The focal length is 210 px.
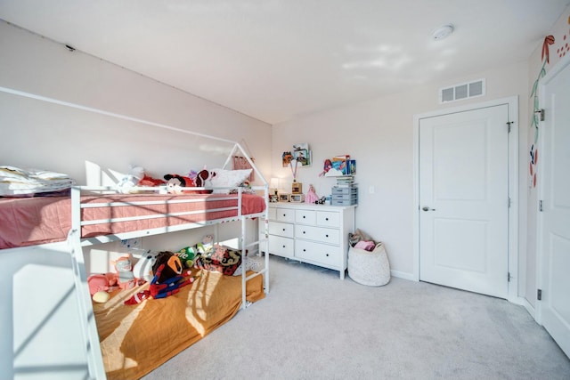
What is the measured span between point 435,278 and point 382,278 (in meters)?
0.64

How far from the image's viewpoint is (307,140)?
11.6ft

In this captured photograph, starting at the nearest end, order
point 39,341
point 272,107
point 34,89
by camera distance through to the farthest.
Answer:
point 39,341 < point 34,89 < point 272,107

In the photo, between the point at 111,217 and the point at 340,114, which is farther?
the point at 340,114

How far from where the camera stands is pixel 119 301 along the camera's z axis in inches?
70.4

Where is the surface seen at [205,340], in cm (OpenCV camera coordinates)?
(-62, 117, 166)

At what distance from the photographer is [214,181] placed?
2414 millimetres

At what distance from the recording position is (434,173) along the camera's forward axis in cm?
252

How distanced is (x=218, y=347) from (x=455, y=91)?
341cm

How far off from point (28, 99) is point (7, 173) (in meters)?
0.86

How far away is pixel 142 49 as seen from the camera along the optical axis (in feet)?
6.07

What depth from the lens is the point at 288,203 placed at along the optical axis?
3377 millimetres

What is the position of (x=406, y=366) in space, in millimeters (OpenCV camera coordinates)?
(807, 1171, 1411)

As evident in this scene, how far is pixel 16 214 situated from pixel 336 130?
10.5 feet

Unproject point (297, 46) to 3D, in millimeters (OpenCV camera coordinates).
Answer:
(111, -1237, 1833)

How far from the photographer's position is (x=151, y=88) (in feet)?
7.68

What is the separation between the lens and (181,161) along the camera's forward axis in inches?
103

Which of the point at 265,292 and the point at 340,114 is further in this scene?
the point at 340,114

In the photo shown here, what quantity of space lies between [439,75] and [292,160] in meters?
2.18

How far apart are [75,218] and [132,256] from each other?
128 cm

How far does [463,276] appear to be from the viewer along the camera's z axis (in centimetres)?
237

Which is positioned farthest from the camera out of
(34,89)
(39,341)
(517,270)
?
(517,270)

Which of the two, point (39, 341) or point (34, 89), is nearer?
point (39, 341)
